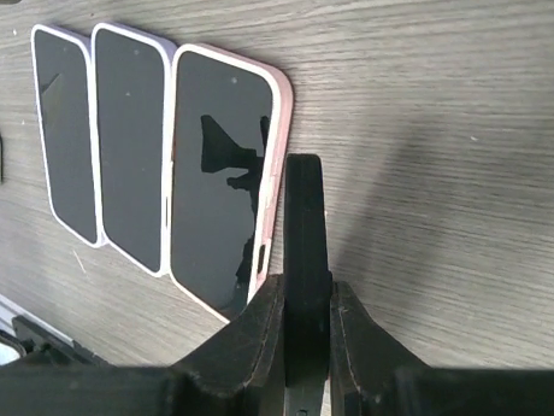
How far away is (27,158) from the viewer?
432 mm

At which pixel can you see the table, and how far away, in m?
(508, 127), 0.161 m

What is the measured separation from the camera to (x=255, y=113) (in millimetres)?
225

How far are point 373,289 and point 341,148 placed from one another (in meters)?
0.068

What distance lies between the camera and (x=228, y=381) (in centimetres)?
6.9

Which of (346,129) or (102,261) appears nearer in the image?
(346,129)

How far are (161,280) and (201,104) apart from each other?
14.6 cm

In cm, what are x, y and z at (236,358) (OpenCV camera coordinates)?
(-0.7, 2.6, 8.2)

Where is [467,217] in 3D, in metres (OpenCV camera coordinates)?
(0.075, 0.004, 0.180)

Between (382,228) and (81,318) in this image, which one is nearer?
(382,228)

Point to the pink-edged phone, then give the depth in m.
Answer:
[220,176], 0.252 m

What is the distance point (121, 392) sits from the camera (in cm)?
3.3

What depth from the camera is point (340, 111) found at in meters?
0.207

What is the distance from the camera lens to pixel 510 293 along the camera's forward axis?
175 mm

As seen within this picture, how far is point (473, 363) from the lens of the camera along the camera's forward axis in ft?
0.634

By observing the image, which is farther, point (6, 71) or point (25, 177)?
point (25, 177)

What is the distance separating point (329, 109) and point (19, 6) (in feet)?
0.920

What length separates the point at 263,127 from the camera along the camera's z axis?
22.4 centimetres

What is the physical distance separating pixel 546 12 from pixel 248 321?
134mm
